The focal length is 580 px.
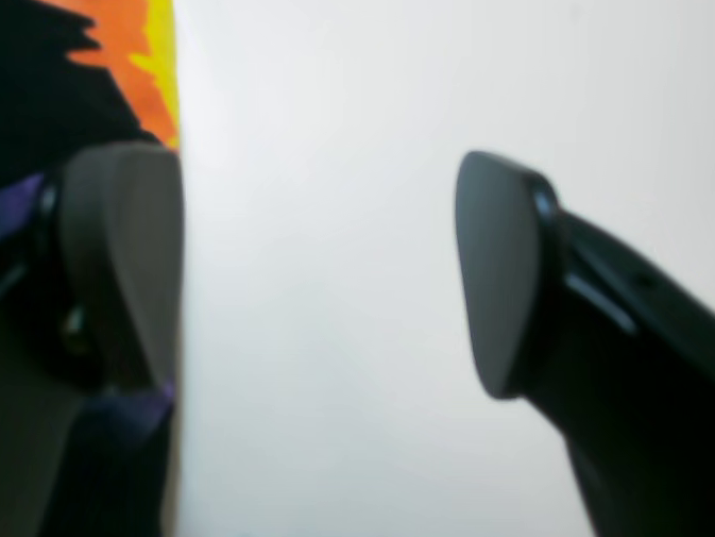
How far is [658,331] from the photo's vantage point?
2.63 inches

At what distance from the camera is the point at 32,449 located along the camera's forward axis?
71mm

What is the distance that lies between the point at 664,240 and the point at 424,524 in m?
0.180

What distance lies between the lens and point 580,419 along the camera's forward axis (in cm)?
8.0

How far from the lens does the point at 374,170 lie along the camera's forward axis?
243 mm

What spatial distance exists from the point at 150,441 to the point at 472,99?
0.660 feet

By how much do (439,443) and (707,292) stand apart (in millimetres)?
163

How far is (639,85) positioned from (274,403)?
0.832 ft

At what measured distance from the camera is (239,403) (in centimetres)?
20.1

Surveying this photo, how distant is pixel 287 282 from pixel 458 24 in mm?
158

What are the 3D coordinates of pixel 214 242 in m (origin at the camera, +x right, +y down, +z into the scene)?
(-0.053, -0.010, 0.211)

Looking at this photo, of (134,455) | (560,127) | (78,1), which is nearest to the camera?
(134,455)

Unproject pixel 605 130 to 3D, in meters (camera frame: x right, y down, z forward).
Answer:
(0.123, -0.070, 0.297)

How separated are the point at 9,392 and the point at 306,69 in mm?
205

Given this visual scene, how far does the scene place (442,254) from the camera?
0.801 feet

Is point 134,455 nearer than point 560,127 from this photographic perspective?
Yes

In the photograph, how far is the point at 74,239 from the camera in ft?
0.223

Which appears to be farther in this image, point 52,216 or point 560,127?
point 560,127

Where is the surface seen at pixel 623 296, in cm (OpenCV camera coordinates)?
(3.1, 0.3, 7.2)

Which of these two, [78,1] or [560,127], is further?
[560,127]

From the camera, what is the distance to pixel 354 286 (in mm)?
227

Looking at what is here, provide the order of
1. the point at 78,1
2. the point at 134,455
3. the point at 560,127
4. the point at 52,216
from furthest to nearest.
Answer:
the point at 560,127 → the point at 78,1 → the point at 134,455 → the point at 52,216

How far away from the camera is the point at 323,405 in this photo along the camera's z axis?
21.1 cm
